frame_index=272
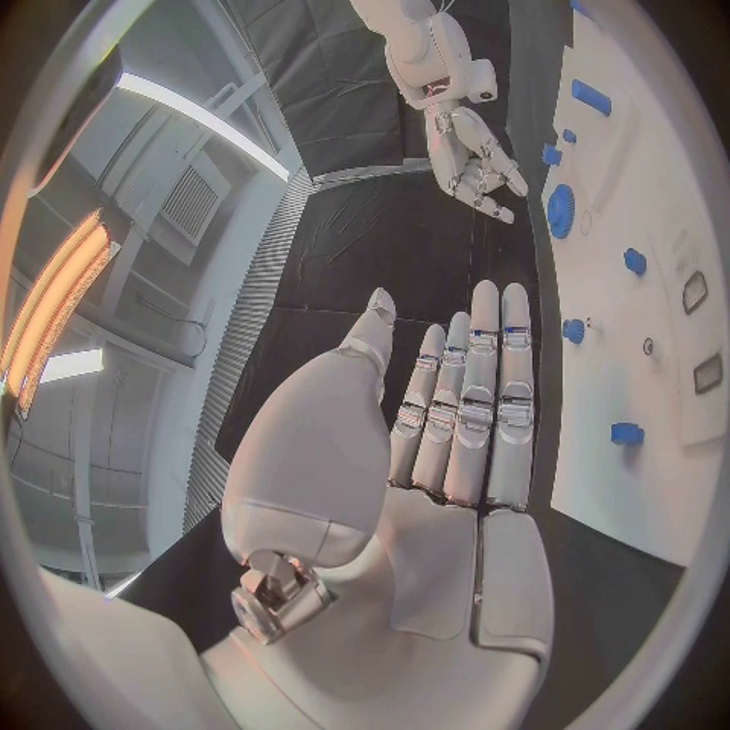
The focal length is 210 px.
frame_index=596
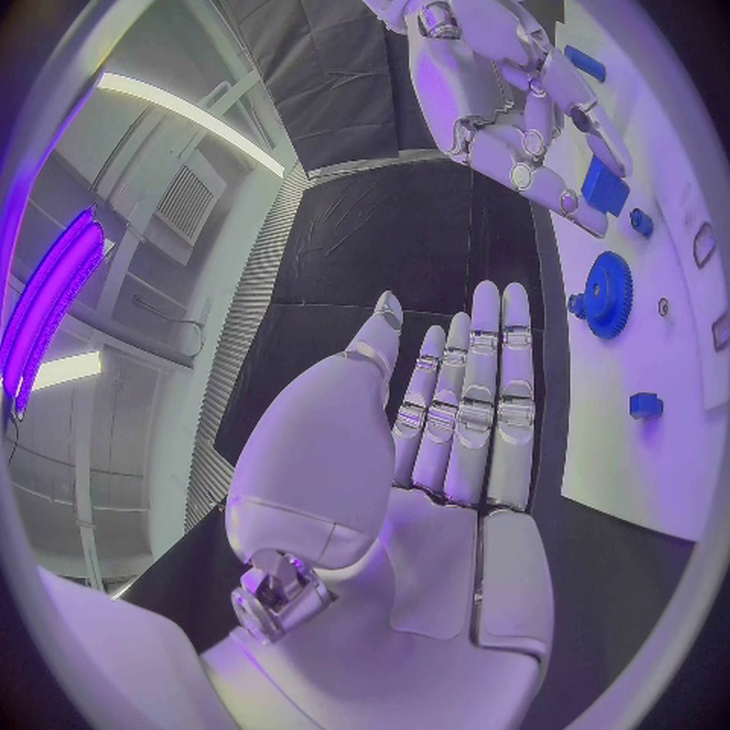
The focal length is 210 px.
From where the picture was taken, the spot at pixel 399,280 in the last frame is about 31 inches away.
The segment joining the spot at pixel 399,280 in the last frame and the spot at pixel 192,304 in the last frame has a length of 69 inches.
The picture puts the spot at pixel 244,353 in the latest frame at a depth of 42 inches.
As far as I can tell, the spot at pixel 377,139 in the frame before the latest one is 35 inches from the camera.
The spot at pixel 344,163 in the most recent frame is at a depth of 44 inches.
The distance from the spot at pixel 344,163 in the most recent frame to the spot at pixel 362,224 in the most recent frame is 23 inches.
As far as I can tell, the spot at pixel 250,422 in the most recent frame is 35 inches from the camera.
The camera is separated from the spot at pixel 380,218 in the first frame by 37 inches.
